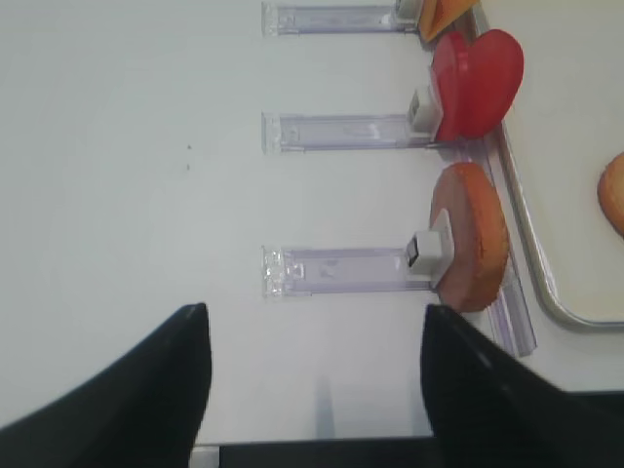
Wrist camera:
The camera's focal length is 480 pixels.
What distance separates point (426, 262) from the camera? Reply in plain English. The camera is separated from point (426, 262) by 0.328 m.
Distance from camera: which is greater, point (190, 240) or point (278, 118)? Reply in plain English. Of point (190, 240) and point (278, 118), the camera is farther from point (278, 118).
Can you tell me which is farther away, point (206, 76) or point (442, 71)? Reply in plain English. Of point (206, 76) and point (442, 71), the more remote from the camera is point (206, 76).
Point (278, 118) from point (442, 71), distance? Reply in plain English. The real-world distance between point (278, 118) and point (442, 71) is approximately 0.143 m.
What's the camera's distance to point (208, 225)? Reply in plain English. From the lens, point (208, 225) is about 0.375 m away.
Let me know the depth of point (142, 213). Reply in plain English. Relative to the camera, point (142, 213) sits at a depth of 0.380 m.
